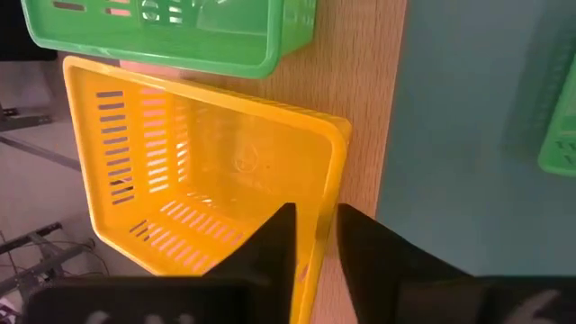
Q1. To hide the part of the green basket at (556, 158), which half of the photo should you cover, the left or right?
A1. right

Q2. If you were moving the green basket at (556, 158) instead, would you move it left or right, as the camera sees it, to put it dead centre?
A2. left

